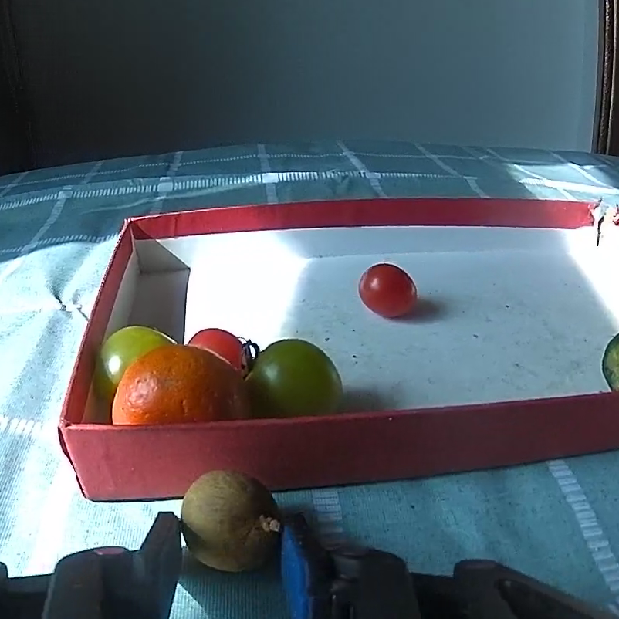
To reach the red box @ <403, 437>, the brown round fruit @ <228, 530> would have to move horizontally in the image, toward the right.
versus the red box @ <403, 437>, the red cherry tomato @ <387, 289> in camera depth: farther
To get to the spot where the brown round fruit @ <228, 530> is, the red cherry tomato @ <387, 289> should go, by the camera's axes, 73 millimeters to the left, 82 millimeters down and 121 millimeters back.
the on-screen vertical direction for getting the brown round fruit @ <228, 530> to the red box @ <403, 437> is up
